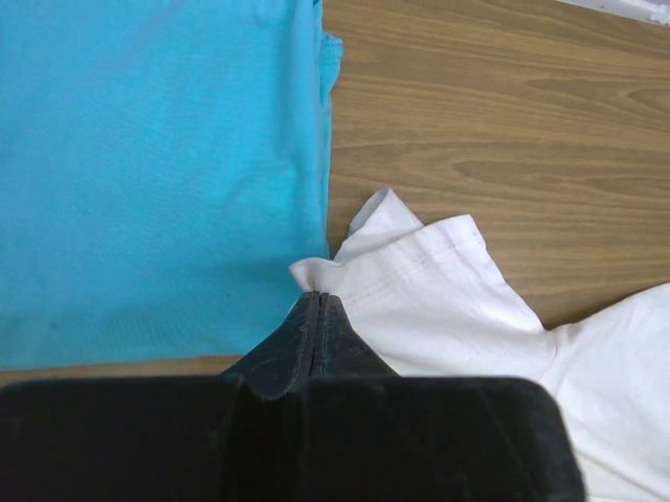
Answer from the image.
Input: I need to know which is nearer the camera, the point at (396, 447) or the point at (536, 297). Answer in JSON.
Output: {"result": "point at (396, 447)"}
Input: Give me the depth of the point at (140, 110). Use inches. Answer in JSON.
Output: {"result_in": 8.4}
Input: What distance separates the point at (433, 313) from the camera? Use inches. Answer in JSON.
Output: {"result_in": 9.1}
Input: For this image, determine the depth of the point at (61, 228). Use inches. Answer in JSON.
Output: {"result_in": 7.7}
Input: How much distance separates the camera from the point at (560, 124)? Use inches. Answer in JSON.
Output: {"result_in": 12.0}
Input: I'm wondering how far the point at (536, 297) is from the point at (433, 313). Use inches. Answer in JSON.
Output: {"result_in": 4.1}
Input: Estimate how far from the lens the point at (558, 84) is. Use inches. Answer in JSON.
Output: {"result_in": 12.1}
